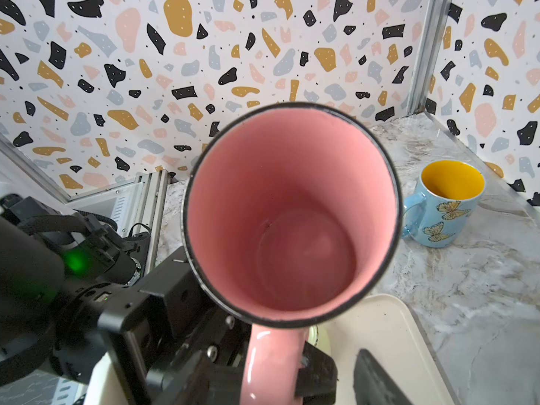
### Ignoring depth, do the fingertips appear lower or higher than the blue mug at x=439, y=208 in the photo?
Lower.

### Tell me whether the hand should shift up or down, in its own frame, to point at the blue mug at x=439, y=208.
Down.

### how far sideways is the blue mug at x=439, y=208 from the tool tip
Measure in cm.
23.2 centimeters to the right.

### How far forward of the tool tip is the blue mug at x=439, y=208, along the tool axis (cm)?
26.6 centimeters.

